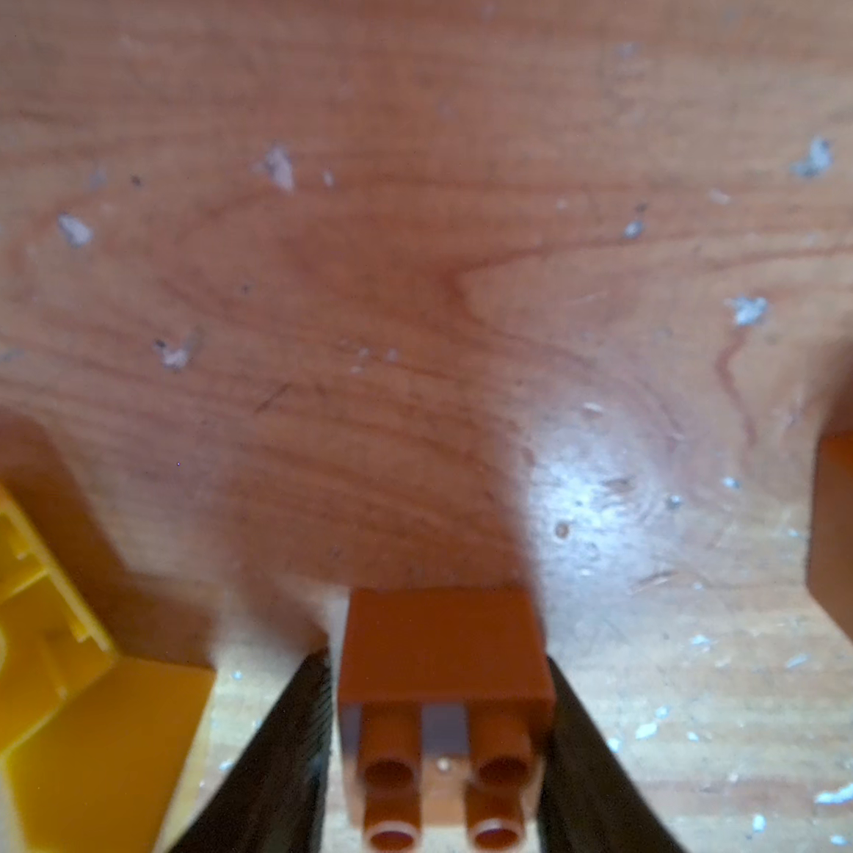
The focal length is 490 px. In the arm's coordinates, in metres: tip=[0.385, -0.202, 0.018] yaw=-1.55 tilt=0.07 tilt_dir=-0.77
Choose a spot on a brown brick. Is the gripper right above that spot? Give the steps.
Brown brick: at (440, 634)
Spot straight below the gripper: (419, 677)
Offset right in the picture ≈ 0.003 m
Offset up in the picture ≈ 0.020 m
Picture right, in the arm's axes = (cos(yaw), sin(yaw)) = (cos(-1.55), sin(-1.55)) = (0.021, -1.000)
Picture up, in the arm's axes = (-sin(yaw), cos(yaw)) = (1.000, 0.021)
Move = offset right * picture right + offset up * picture up = 0.003 * (0.021, -1.000) + 0.020 * (1.000, 0.021) = (0.020, -0.003) m
New position = tip + move = (0.385, -0.202) + (0.020, -0.003) = (0.405, -0.205) m
Distance to move = sqrt(0.020^2 + (-0.003)^2) = 0.02022 m
Lined up (within 0.02 m)? 0.02022 >= 0.02, so no
